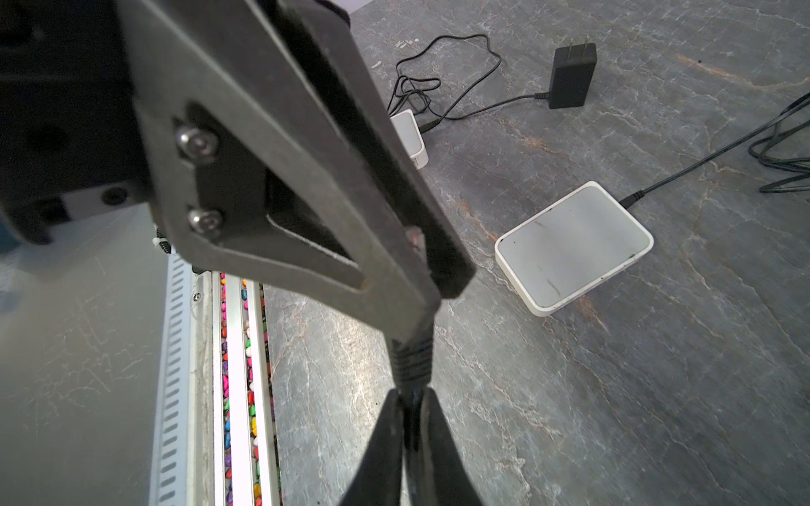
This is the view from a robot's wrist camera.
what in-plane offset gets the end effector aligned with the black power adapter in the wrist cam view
Right: 16.2 cm; up: 10.1 cm.
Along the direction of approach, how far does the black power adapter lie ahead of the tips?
Around 25.3 cm.
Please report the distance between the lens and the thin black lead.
Around 24.3 cm.
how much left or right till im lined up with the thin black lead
Right: 24.8 cm.
